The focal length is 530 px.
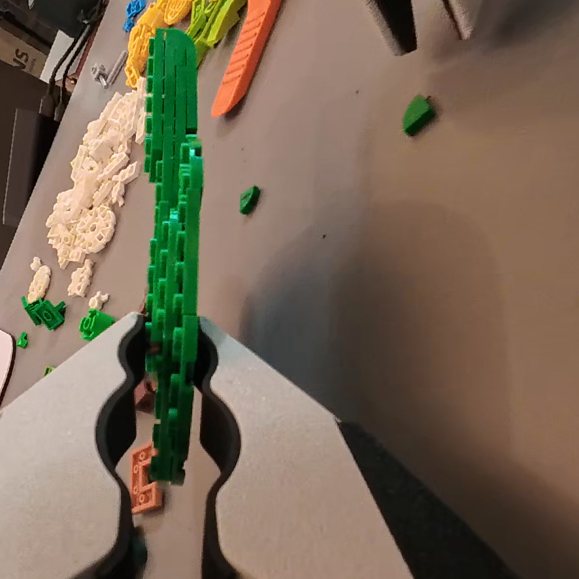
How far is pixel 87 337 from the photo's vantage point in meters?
0.239

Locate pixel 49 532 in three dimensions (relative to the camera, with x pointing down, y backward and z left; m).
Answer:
(0.034, -0.064, 0.033)

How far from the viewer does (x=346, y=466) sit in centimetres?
8.6

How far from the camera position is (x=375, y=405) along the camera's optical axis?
135 mm

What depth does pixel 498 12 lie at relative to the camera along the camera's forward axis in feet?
0.531

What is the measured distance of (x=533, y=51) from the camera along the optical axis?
14.9cm

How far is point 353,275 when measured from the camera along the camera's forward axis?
0.157 metres

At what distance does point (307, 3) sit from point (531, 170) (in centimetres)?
13.5

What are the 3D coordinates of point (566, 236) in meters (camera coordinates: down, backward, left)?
(-0.008, -0.124, -0.052)

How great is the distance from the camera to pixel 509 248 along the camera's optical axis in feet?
0.429

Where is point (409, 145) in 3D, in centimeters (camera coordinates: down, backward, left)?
(-3.7, -16.4, -3.0)

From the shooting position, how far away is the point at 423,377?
0.130 m

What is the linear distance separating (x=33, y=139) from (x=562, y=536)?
0.476 m

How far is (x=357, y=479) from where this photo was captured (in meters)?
0.084
